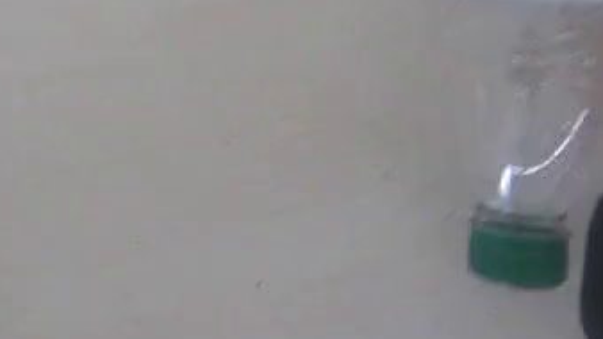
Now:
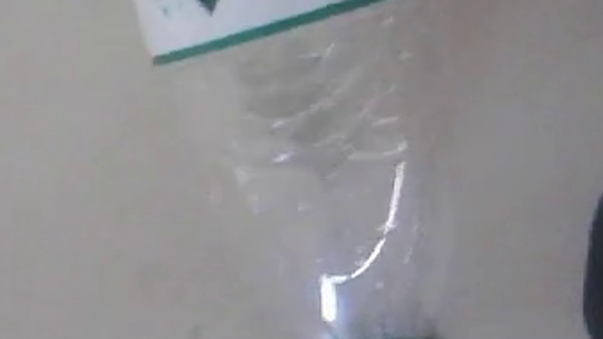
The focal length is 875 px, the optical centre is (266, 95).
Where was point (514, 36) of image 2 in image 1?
out of view
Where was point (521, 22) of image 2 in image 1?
out of view
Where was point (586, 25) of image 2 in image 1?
out of view
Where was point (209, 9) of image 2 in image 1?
out of view
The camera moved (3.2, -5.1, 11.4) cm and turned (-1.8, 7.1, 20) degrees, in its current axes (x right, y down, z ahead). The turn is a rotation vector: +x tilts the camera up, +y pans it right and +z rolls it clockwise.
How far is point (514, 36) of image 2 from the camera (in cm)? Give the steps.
Same point in image 1: out of view, so can't triangulate
Depth ~ 23.4 cm
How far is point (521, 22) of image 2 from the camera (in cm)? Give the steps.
Same point in image 1: out of view, so can't triangulate
Depth ~ 23.4 cm
